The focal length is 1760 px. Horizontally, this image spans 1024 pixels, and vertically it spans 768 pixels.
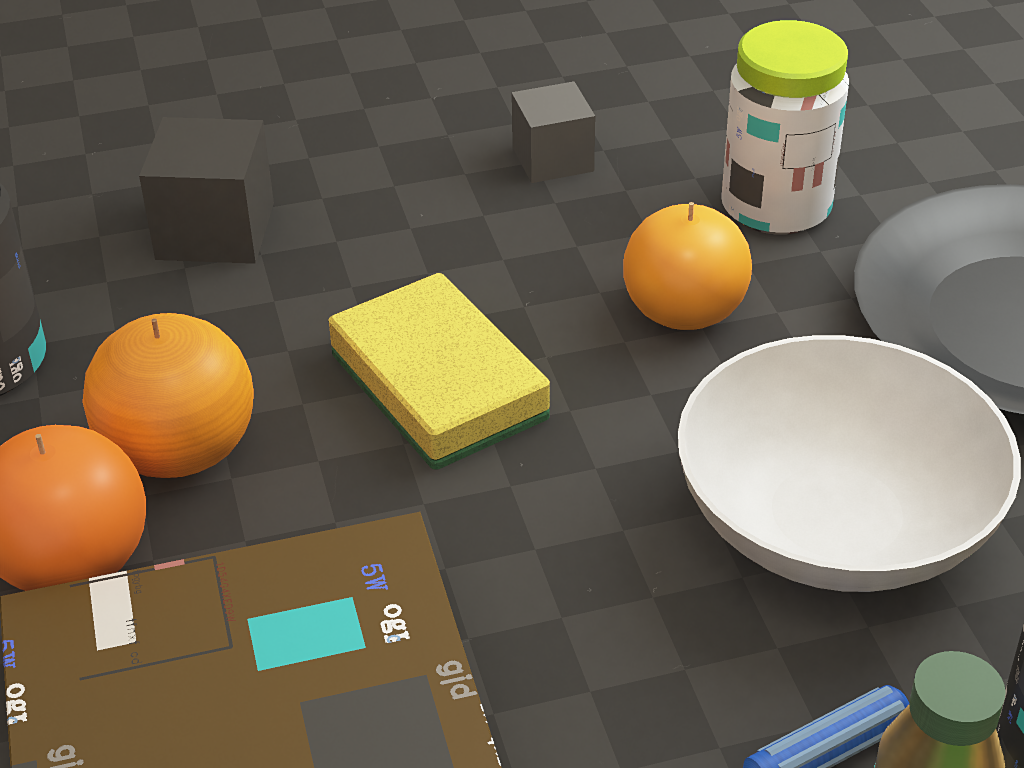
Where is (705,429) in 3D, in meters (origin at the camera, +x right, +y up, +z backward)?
(0.092, -0.022, -0.837)

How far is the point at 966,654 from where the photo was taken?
601mm

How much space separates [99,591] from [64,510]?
3.8 centimetres

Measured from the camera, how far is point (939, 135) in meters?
1.069

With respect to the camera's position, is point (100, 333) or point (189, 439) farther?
point (100, 333)

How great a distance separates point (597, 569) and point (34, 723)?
259 millimetres

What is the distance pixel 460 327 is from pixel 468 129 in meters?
0.222

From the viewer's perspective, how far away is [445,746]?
0.697 metres

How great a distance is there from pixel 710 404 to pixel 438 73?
38.4 centimetres

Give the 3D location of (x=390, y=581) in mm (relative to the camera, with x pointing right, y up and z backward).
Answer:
(-53, -86, -763)

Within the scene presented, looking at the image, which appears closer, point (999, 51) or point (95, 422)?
point (95, 422)

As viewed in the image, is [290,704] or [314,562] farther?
[314,562]

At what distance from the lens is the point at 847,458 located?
33.70 inches

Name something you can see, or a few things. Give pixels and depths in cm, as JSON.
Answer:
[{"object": "cube", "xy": [553, 132], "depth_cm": 101.9}, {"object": "sponge", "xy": [439, 370], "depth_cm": 87.6}]

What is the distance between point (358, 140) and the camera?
1.074 meters

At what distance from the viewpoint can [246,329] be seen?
0.942 meters

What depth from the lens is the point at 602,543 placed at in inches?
32.39

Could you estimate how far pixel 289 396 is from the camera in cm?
90.2
